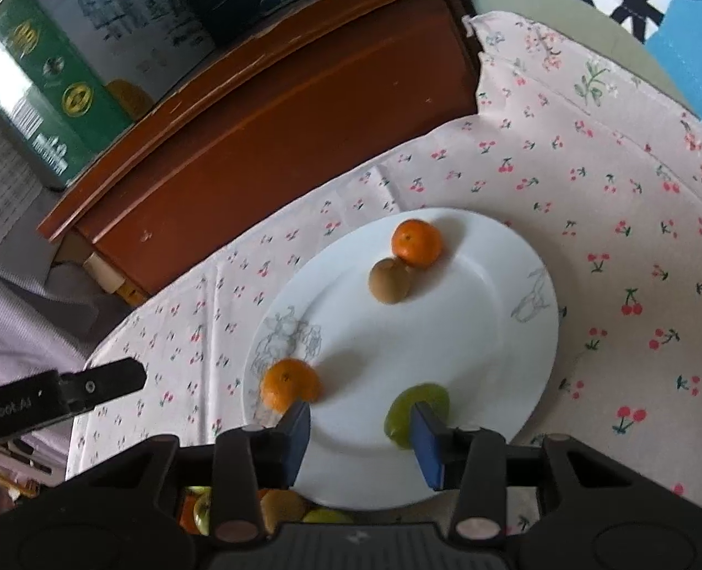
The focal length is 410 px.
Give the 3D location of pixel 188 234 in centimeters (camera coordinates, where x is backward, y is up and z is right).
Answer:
(-41.1, 5.6, -17.3)

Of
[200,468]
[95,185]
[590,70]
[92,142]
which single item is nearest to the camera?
[200,468]

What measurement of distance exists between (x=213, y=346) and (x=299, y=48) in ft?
0.87

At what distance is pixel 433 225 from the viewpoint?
281 millimetres

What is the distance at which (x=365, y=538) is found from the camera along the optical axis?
5.3cm

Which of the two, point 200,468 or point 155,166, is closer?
point 200,468

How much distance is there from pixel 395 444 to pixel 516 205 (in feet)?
0.61

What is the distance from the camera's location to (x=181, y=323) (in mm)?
392

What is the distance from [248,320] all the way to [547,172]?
26.7 cm

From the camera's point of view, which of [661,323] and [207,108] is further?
[207,108]

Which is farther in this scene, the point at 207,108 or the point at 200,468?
the point at 207,108

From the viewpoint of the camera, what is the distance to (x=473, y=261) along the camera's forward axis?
0.25 m

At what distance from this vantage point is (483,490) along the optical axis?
2.58 inches

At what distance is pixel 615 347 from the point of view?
0.580 feet

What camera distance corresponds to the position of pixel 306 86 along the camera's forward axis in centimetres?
33.0

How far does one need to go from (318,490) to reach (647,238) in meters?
0.24

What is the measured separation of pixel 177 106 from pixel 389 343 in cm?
26.1

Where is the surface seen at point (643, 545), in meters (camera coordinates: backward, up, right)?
(-0.041, -0.039, 0.045)

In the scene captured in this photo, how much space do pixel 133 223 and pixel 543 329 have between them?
39.1cm

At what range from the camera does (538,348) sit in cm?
18.7

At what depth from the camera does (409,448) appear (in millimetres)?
190

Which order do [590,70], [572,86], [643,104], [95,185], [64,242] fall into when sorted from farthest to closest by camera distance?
[64,242] → [95,185] → [572,86] → [590,70] → [643,104]

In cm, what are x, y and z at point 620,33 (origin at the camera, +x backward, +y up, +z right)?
(-14.2, 12.9, 13.2)
